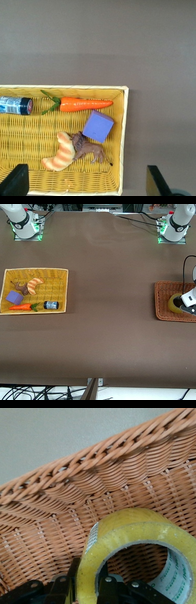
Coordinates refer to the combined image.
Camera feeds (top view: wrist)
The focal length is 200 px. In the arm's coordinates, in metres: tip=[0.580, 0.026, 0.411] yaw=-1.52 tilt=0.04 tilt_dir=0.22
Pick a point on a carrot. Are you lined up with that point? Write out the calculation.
Carrot: at (86, 104)
Where the gripper would land: (98, 108)
Error right in the image ≈ -0.033 m
Error up in the image ≈ 0.011 m
Image right, in the arm's axes = (cos(yaw), sin(yaw)) = (cos(-1.52), sin(-1.52)) = (0.051, -0.999)
Image up, in the arm's axes = (-sin(yaw), cos(yaw)) = (0.999, 0.051)
Move = error right × image right + error up × image up = -0.033 × (0.051, -0.999) + 0.011 × (0.999, 0.051) = (0.009, 0.034) m
Target = tip + move = (0.580, 0.026) + (0.009, 0.034) = (0.589, 0.060) m
Length of the move = √(0.009² + 0.034²) = 0.035 m
Lined up (within 0.02 m)? 0.035 ≥ 0.02, so no
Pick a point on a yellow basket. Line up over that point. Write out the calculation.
Yellow basket: at (47, 189)
Where the gripper would land: (98, 108)
Error right in the image ≈ -0.140 m
Error up in the image ≈ -0.216 m
Image right, in the arm's axes = (cos(yaw), sin(yaw)) = (cos(-1.52), sin(-1.52)) = (0.051, -0.999)
Image up, in the arm's axes = (-sin(yaw), cos(yaw)) = (0.999, 0.051)
Move = error right × image right + error up × image up = -0.140 × (0.051, -0.999) + (-0.216) × (0.999, 0.051) = (-0.223, 0.129) m
Target = tip + move = (0.580, 0.026) + (-0.223, 0.129) = (0.357, 0.155) m
Length of the move = √((-0.223)² + 0.129²) = 0.258 m
Lined up before the move (within 0.02 m)? 0.258 ≥ 0.02, so no
